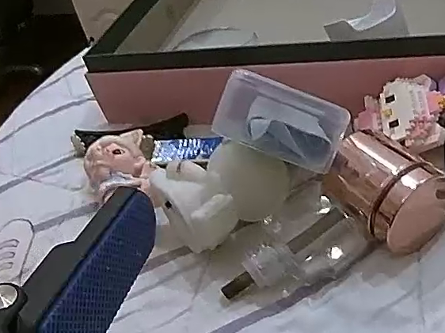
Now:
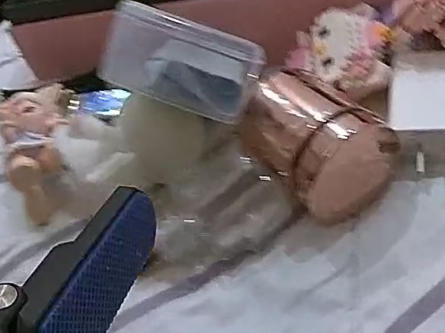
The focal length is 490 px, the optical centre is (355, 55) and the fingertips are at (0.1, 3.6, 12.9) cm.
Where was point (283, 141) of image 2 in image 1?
[361, 188]
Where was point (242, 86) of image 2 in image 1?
[331, 143]
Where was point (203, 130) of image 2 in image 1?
[288, 177]
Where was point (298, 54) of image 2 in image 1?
[366, 115]
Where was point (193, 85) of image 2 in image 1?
[290, 141]
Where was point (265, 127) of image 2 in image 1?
[343, 176]
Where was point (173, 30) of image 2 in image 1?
[273, 93]
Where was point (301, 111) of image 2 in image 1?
[379, 164]
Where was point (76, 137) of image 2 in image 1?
[176, 179]
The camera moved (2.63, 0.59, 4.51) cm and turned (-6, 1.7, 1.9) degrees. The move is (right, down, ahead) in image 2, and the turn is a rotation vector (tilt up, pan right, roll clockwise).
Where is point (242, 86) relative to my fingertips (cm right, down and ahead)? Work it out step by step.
Same point in image 1: (331, 143)
Lens distortion: small
With the camera's turn undone = (331, 143) rotated by (6, -1.7, -1.9) degrees = (319, 92)
Parallax in x = 319 - 242 = 77 px
Pixels from centre = 319 - 355 = -36 px
Depth = (focal length * move right - pixels from centre * move ahead) / parallax = (490 * 2.63 - (-36) * 4.51) / 77 = (1288.7 - (-162.36)) / 77 = 1451.06 / 77 = 18.8 cm
Right of the camera = (x - centre x) * depth / focal length = (242 - 355) * 18.8 / 490 = -4.3 cm
Down from the camera = (y - centre y) * depth / focal length = (86 - 55) * 18.8 / 490 = 1.2 cm
Offset = (right, down, depth) - fingertips = (-4.3, 1.2, 18.8) - (0.1, 3.6, 12.9) = (-4.4, -2.4, 5.9) cm
Would the fingertips close on that exact spot? no
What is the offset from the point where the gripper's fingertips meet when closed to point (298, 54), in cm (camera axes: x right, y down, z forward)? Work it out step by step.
Same point in image 1: (366, 115)
Lens distortion: small
With the camera's turn undone = (366, 115) rotated by (6, -1.7, -1.9) degrees = (353, 63)
Parallax in x = 353 - 298 = 55 px
Pixels from centre = 353 - 355 = -2 px
Depth = (focal length * move right - pixels from centre * move ahead) / parallax = (490 * 2.63 - (-2) * 4.51) / 55 = (1288.7 - (-9.02)) / 55 = 1297.72 / 55 = 23.6 cm
Right of the camera = (x - centre x) * depth / focal length = (298 - 355) * 23.6 / 490 = -2.7 cm
Down from the camera = (y - centre y) * depth / focal length = (54 - 55) * 23.6 / 490 = 0.0 cm
Offset = (right, down, depth) - fingertips = (-2.7, 0.0, 23.6) - (0.1, 3.6, 12.9) = (-2.8, -3.6, 10.7) cm
Would the fingertips close on that exact spot? no
